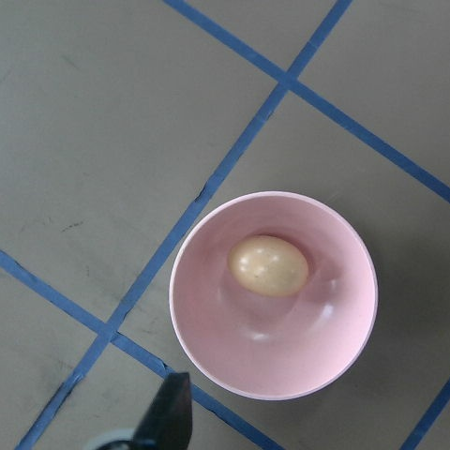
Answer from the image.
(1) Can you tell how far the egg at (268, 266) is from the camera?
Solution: It's 31.0 centimetres away.
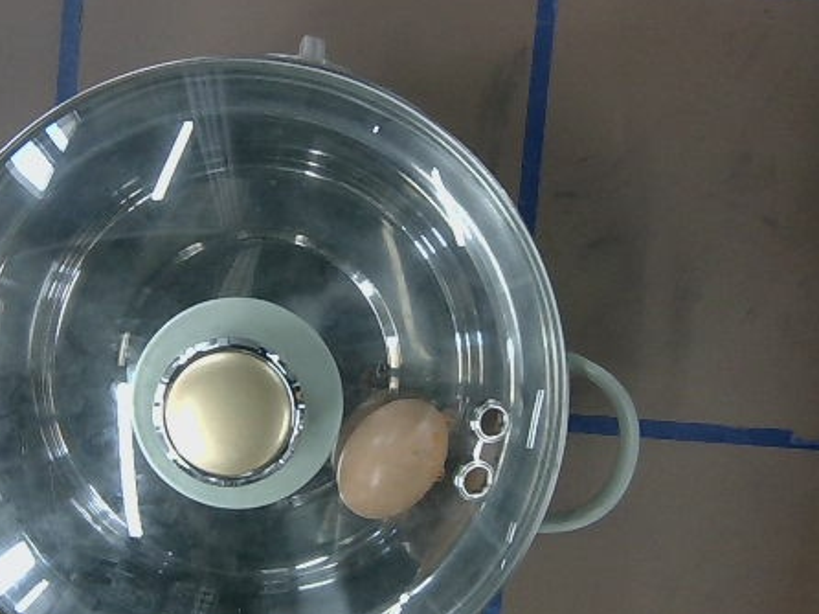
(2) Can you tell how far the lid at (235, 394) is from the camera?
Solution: It's 24.8 centimetres away.
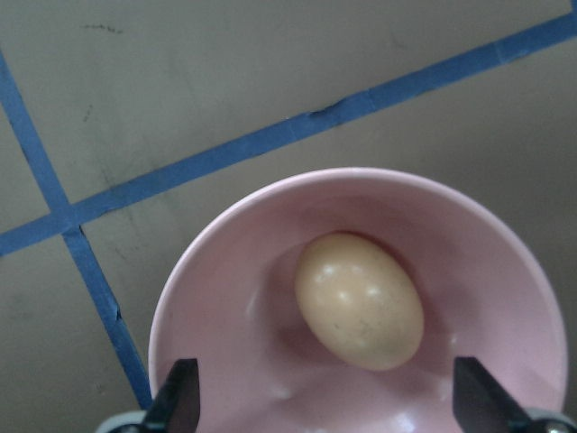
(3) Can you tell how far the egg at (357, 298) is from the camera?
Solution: It's 15.8 centimetres away.
